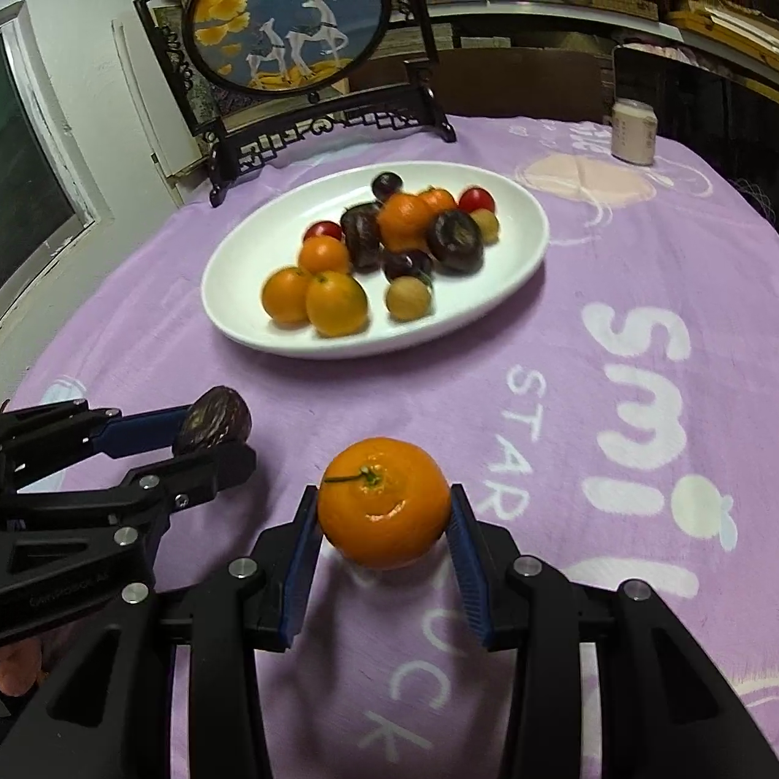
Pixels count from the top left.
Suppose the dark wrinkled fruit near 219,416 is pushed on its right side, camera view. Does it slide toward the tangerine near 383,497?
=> No.
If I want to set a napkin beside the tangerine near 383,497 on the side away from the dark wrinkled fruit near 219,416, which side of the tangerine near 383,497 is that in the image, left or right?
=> Right.
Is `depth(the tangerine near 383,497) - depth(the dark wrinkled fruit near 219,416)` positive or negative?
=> Negative.
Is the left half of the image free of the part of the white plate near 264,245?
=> No.
